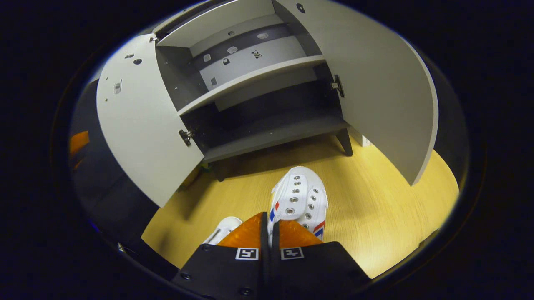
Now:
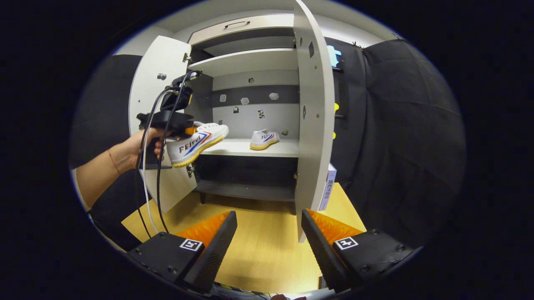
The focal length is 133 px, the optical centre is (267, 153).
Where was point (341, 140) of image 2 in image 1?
hidden
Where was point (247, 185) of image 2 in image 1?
[271, 133]
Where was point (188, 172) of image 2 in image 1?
[184, 139]
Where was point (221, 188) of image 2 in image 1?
[236, 148]
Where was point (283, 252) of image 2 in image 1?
[363, 220]
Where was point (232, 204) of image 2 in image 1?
[260, 170]
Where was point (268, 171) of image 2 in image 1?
[292, 114]
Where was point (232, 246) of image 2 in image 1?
hidden
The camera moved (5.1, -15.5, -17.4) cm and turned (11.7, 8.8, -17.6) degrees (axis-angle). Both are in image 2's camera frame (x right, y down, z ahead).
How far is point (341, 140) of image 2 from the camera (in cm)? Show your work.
Same point in image 1: hidden, so can't triangulate
Depth: about 87.8 cm
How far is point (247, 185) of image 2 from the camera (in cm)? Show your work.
Same point in image 1: (271, 133)
Lens distortion: too large to triangulate
Depth: about 58.2 cm
